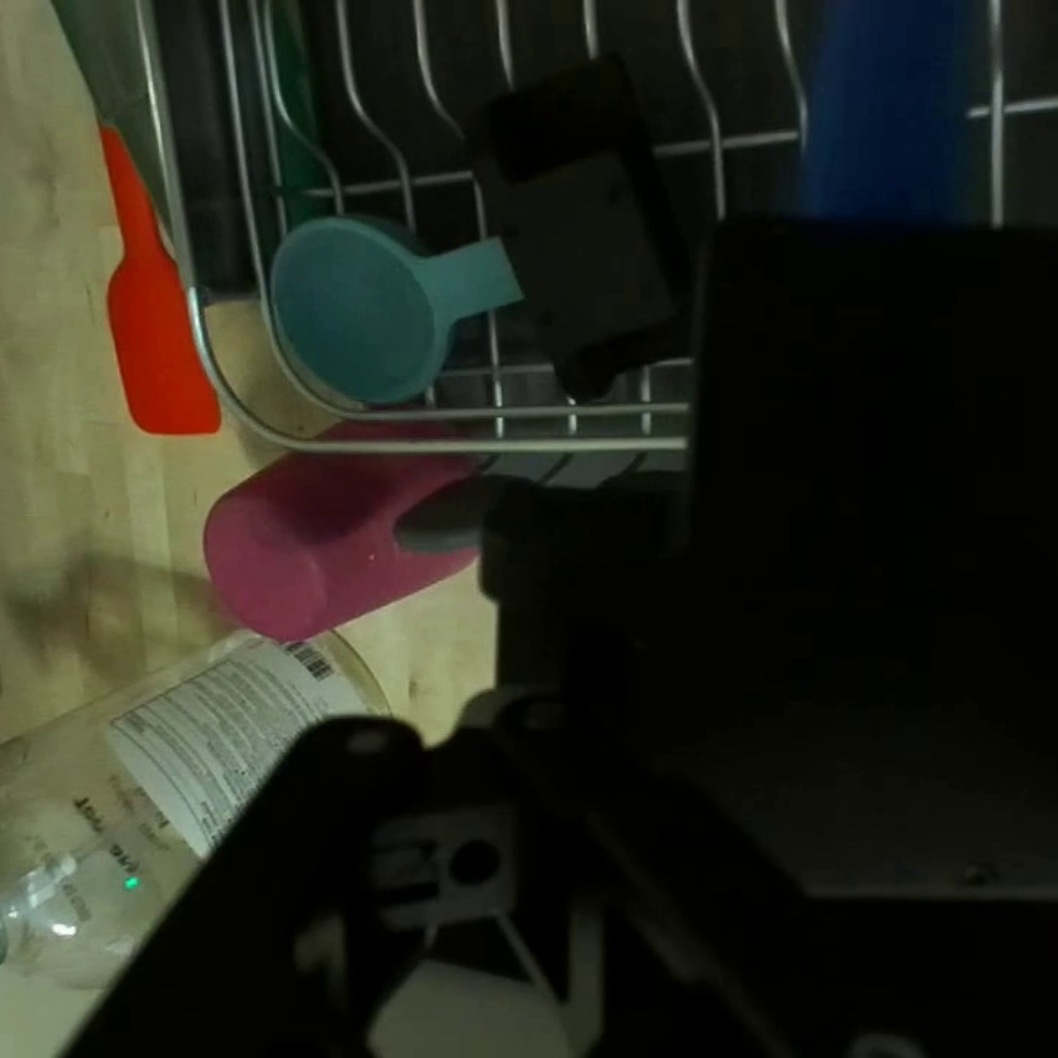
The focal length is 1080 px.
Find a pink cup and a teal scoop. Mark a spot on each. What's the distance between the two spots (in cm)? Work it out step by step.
Pink cup: pixel (306, 544), depth ~ 36.1 cm
Teal scoop: pixel (357, 313), depth ~ 39.6 cm
Offset across the image ~ 8.5 cm
Depth offset = 39.6 - 36.1 = 3.5 cm
Total distance = sqrt(offset across the image**2 + depth offset**2) = sqrt(8.5**2 + 3.5**2) = 9.2 cm
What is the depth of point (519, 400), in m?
0.427
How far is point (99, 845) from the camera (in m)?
0.392
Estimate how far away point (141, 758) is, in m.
0.411
